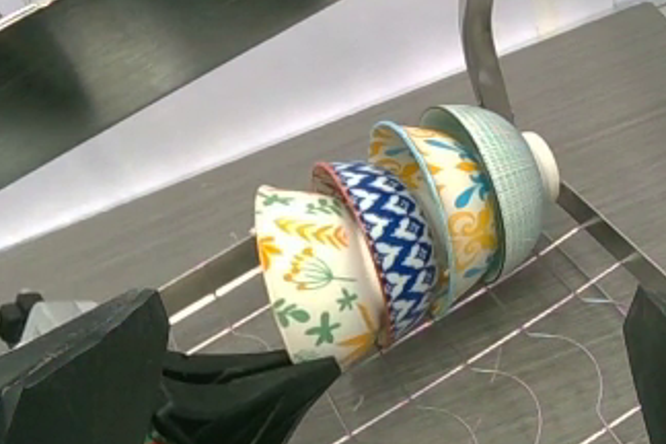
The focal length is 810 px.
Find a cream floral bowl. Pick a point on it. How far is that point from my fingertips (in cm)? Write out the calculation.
Where the fingertips would meet: at (392, 310), depth ≈ 14.9 cm
Cream floral bowl: at (321, 280), depth ≈ 41.4 cm
Forward = object depth - fingertip depth = 41.4 - 14.9 = 26.5 cm
Right of the fingertips ≈ -4.0 cm
Down from the fingertips ≈ 1.7 cm
Straight-line distance = sqrt(forward^2 + right^2 + down^2) = sqrt(26.5^2 + (-4.0)^2 + 1.7^2) = 26.9 cm
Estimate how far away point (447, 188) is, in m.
0.435
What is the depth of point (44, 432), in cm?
10.2
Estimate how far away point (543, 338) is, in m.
0.506
